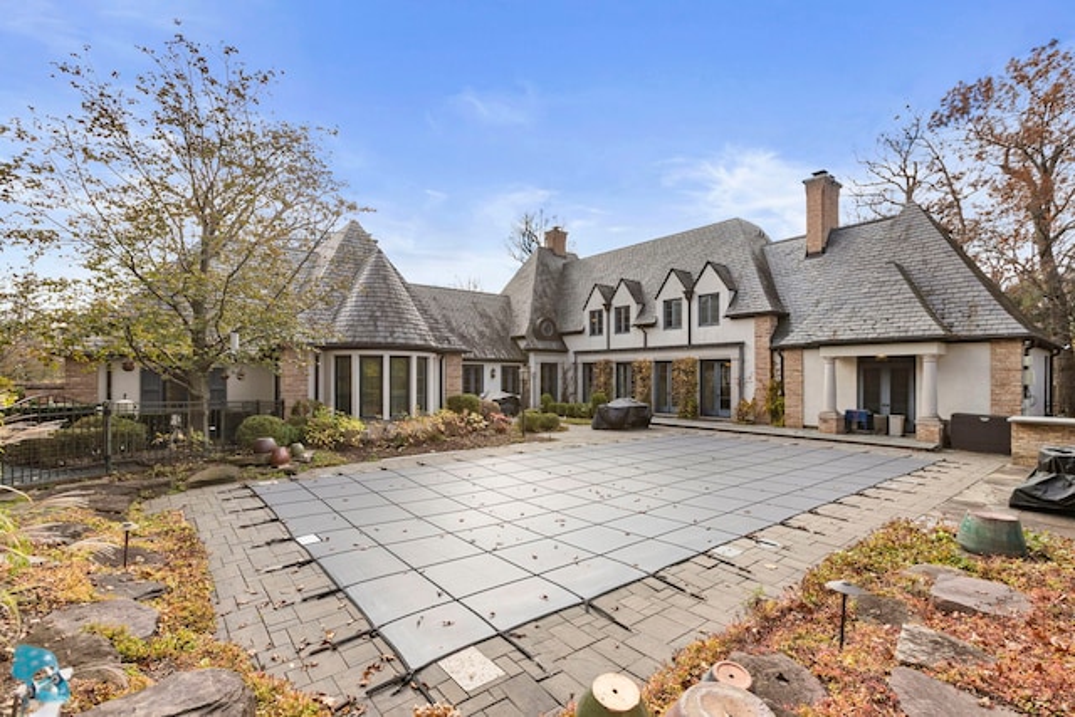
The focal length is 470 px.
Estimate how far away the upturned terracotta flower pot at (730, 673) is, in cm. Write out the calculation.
Edges: (703, 674), (752, 684)
True size ≈ 26.2 cm
Apparent size = √((752 − 703)² + (684 − 674)²) = 50 px
Distance from the camera = focal length × true size ÷ apparent size = 470 × 26.2 ÷ 50 = 246.3 cm
